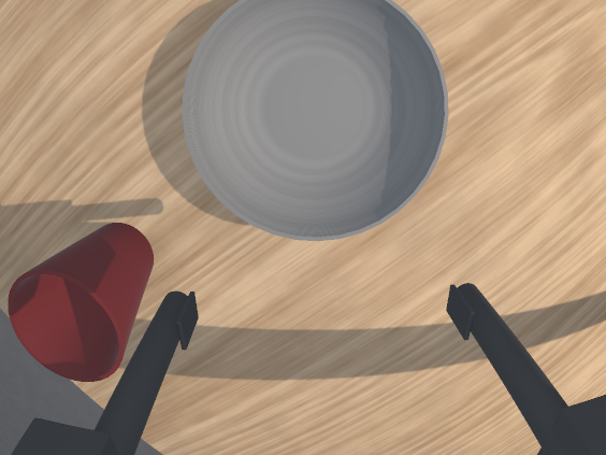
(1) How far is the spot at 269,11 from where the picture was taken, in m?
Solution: Roughly 0.23 m.
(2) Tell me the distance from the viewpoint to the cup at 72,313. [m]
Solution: It's about 0.26 m away.
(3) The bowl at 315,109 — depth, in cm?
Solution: Close to 28 cm.
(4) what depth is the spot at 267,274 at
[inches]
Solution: The depth is 13 in.
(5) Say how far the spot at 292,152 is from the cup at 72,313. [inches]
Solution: Roughly 8 in.
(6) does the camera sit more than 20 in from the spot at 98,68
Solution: no
